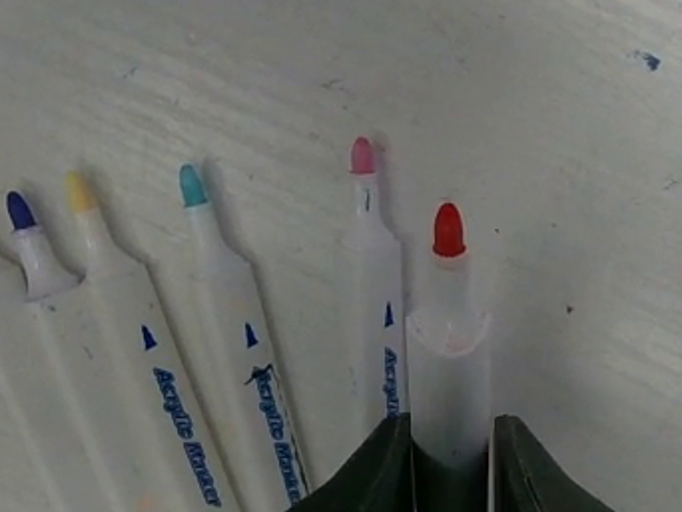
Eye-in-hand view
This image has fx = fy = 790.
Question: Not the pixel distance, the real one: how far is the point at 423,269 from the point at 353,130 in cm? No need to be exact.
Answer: 3 cm.

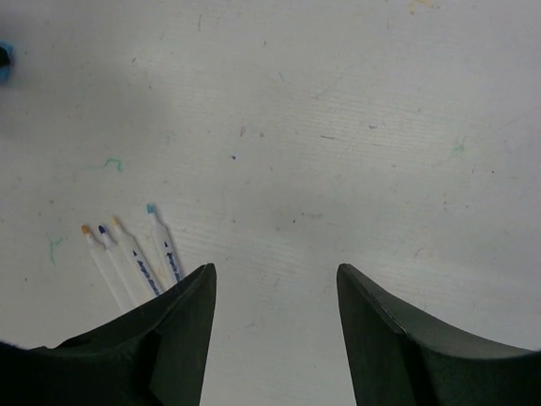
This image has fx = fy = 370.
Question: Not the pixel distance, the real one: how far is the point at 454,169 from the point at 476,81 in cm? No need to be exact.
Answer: 6 cm.

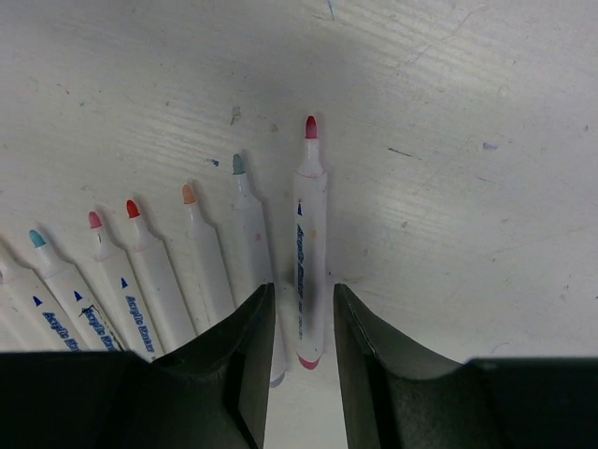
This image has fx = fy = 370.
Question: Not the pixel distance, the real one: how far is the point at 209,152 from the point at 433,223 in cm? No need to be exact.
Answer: 9 cm.

